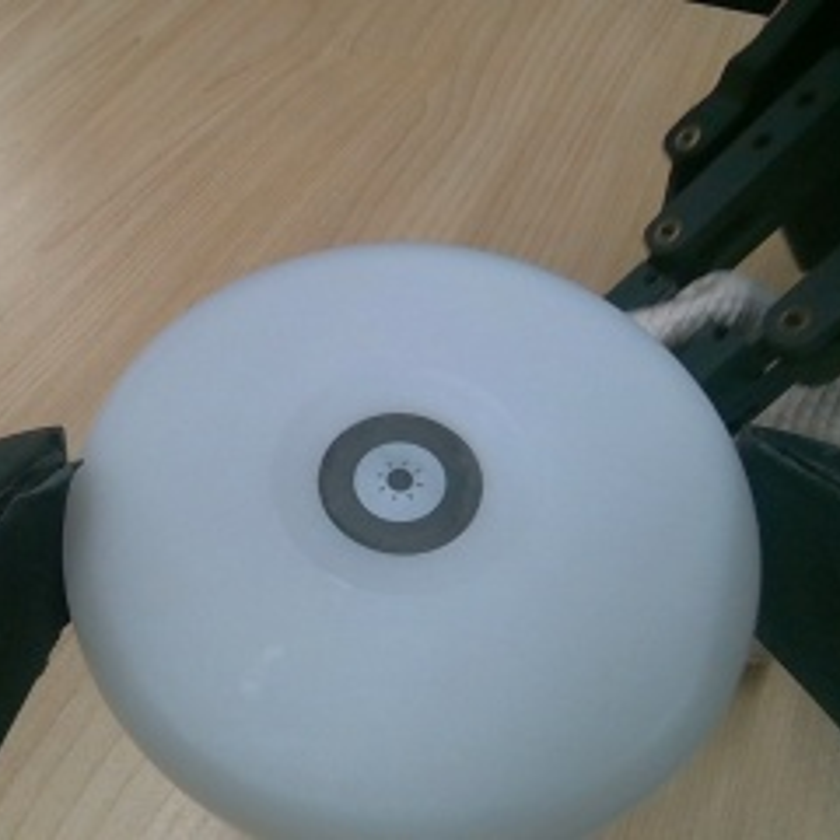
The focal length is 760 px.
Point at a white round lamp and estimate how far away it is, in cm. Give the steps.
Location: (411, 554)
Endpoints: (68, 542), (754, 542)
Size in the image = 754 − 68 = 686 px
Physical size ≈ 7.1 cm
Distance from the camera = focal length × physical size ÷ size in the image = 760 × 7.1 ÷ 686 = 7.9 cm
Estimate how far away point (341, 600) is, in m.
0.072
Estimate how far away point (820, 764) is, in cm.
17.9
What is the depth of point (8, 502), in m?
0.076
